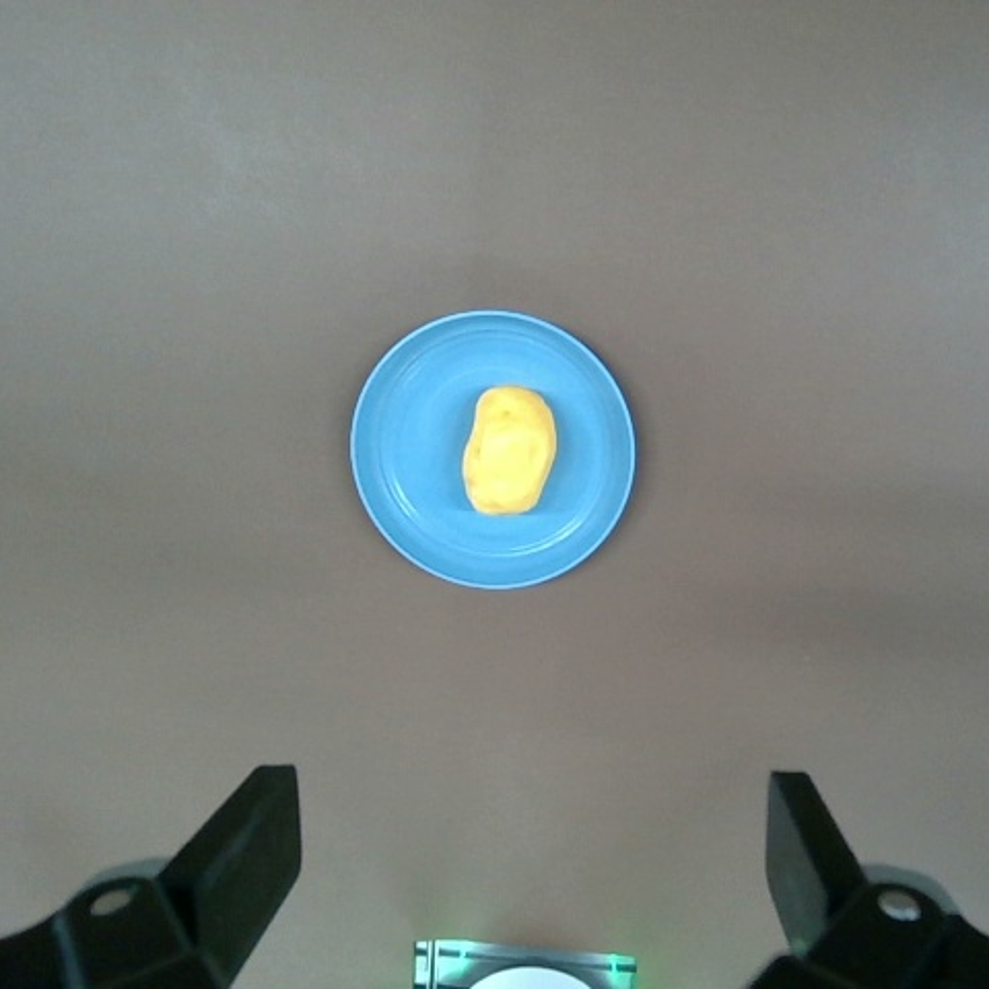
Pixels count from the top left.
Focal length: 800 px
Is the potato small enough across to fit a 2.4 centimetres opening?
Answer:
No
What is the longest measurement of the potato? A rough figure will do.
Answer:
9 centimetres
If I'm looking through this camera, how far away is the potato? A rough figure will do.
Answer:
53 centimetres
